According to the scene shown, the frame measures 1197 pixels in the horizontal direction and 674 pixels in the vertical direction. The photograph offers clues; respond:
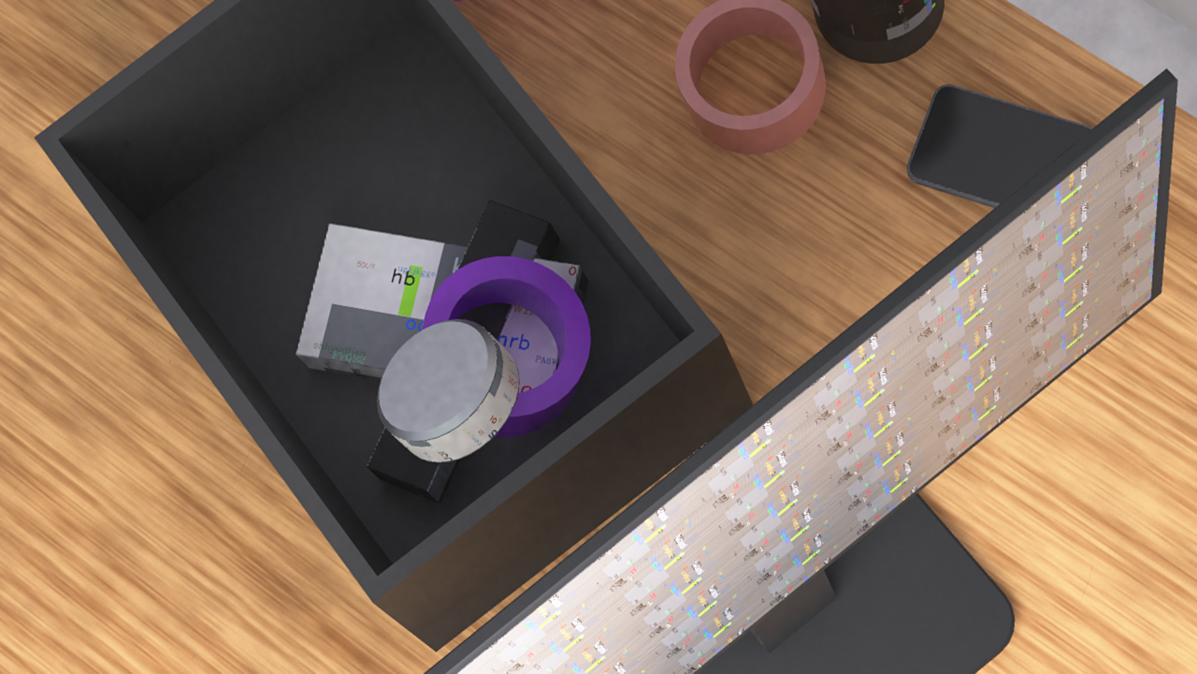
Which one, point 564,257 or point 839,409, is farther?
point 564,257

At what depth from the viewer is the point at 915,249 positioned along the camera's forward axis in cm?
186.0

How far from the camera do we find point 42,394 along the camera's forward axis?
1934 millimetres

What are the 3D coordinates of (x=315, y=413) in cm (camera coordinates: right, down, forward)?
(-18.8, 5.1, 189.4)

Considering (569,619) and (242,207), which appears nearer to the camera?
(569,619)

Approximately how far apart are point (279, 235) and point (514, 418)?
0.258 metres

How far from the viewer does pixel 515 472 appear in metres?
1.685

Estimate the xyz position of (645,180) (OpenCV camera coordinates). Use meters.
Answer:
(0.032, -0.105, 1.904)

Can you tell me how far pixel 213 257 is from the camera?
1.937 m

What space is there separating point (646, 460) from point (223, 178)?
377 millimetres

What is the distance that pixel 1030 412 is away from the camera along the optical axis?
1.817 m

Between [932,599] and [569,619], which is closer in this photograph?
[569,619]

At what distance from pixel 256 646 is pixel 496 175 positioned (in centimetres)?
35.2

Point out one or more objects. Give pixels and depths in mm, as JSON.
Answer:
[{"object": "can", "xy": [448, 390], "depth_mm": 1708}]

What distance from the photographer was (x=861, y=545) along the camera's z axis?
180.1cm

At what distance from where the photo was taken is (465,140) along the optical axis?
193.0 cm

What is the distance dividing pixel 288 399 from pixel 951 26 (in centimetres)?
50.7

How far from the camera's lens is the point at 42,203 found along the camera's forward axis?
1973mm
